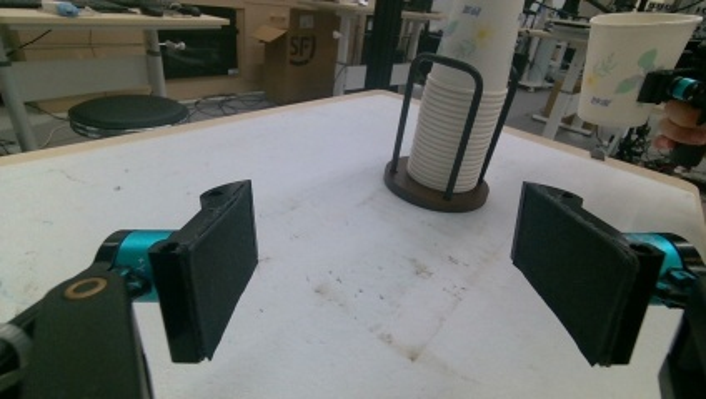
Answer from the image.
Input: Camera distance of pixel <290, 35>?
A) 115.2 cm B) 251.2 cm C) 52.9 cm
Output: B
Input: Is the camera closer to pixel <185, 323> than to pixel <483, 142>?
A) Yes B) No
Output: A
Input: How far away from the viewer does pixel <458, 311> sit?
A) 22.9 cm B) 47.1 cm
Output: A
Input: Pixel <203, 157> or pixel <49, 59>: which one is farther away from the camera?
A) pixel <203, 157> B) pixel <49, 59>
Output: B
